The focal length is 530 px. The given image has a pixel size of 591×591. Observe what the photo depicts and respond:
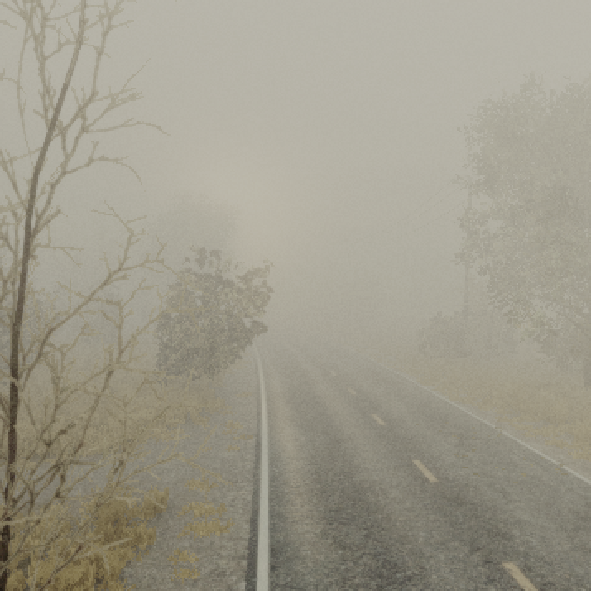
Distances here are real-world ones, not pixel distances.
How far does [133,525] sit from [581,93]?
22.6 meters

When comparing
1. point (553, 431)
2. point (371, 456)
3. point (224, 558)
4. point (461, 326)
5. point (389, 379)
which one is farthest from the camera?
point (461, 326)

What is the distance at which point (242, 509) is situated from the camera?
11130mm

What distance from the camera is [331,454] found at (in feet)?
45.8

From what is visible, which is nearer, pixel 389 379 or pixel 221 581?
pixel 221 581

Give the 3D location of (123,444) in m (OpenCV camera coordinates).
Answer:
(-2.01, 1.71, 6.66)

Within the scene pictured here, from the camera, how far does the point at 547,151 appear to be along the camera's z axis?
2226cm

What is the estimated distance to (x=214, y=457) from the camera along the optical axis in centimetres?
1454

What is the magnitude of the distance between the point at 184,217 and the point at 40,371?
2986 centimetres

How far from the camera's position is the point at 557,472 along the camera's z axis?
12750mm

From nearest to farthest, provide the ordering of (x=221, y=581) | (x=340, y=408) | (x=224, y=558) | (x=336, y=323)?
1. (x=221, y=581)
2. (x=224, y=558)
3. (x=340, y=408)
4. (x=336, y=323)

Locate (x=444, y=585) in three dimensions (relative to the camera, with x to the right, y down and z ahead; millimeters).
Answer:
(2085, 3932, 7838)

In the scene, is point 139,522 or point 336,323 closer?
point 139,522

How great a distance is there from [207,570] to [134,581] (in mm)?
1060

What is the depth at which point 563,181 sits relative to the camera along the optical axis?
19922 millimetres

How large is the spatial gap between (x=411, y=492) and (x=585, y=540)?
3214mm

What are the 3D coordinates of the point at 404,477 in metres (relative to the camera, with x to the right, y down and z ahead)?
(2.43, 3.90, 12.16)

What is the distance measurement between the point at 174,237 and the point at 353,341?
2126 cm

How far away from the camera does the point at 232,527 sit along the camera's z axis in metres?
10.3

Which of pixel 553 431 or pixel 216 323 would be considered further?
pixel 216 323

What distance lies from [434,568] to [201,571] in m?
3.52

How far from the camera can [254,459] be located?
1427 centimetres

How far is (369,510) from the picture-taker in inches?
411
